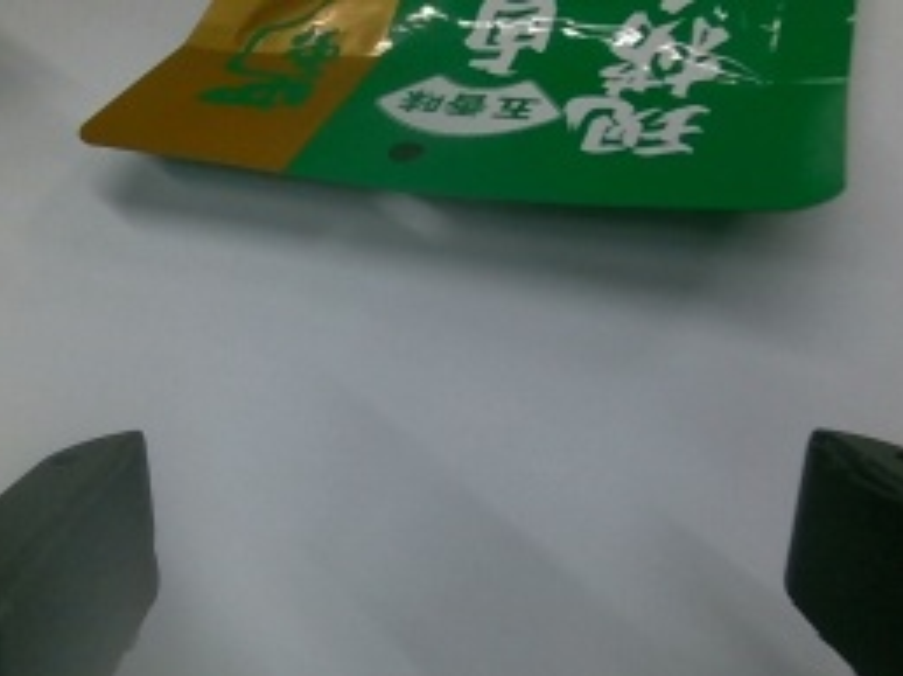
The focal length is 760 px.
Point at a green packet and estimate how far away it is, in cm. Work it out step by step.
Position in the image: (610, 103)
Endpoints: (106, 105), (845, 105)
Size in the image = 845 - 106 = 739 px
True size ≈ 16.3 cm
Depth = focal length × true size / size in the image = 760 × 16.3 / 739 = 16.8 cm
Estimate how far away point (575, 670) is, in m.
0.12
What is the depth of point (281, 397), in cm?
15.2
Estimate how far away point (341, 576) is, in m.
0.13
